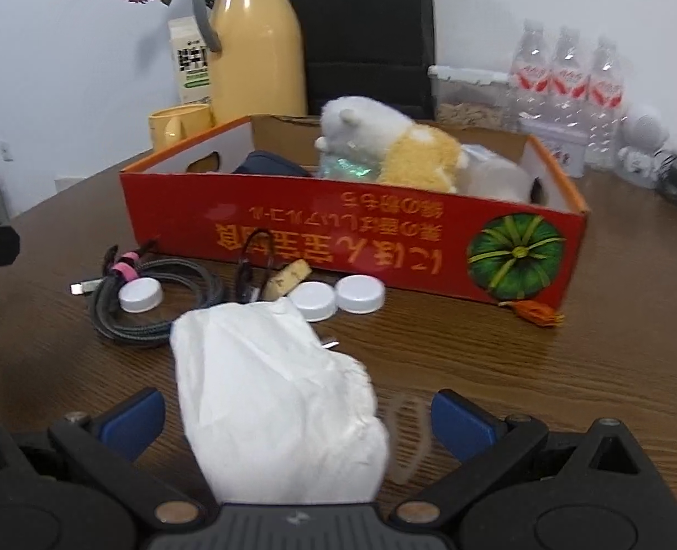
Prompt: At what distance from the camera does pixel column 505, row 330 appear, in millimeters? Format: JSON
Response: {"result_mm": 233}

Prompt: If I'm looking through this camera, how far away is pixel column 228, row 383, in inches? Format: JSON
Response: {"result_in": 5.7}

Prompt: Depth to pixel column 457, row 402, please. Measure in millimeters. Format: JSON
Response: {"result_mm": 117}

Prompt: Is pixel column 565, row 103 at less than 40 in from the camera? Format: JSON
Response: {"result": true}

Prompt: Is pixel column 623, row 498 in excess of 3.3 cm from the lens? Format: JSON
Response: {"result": true}

